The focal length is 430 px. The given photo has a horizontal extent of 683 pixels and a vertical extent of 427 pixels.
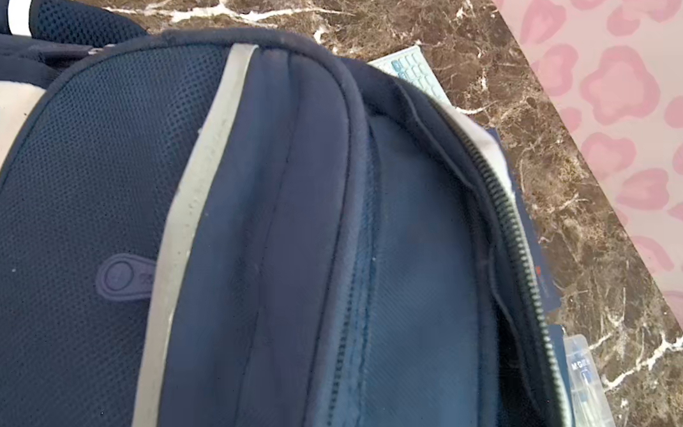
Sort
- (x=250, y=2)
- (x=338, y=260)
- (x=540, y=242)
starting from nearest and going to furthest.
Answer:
(x=338, y=260), (x=250, y=2), (x=540, y=242)

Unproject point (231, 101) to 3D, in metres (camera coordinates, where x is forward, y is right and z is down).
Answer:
(0.139, -0.036, -0.033)

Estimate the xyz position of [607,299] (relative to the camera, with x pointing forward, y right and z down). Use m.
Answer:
(0.527, 0.309, 0.097)

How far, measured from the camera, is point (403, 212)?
12.2 cm

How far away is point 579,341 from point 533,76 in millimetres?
330

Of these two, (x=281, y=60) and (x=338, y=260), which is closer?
(x=338, y=260)

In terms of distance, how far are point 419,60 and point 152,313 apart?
0.432 meters

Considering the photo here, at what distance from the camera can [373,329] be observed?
0.343ft

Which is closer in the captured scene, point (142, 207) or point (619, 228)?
point (142, 207)

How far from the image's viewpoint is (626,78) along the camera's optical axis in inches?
23.77

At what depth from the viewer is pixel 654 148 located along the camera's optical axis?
1.980 ft

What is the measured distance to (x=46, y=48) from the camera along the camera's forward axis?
8.27 inches

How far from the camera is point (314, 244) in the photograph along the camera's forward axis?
0.101 meters

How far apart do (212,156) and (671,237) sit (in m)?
0.687

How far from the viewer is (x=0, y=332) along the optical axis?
128 mm

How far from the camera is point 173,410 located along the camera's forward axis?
10.1 cm

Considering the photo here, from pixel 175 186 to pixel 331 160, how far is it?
0.059 metres

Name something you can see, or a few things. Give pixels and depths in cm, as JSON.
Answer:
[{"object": "backpack", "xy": [34, 341], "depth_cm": 12.6}]
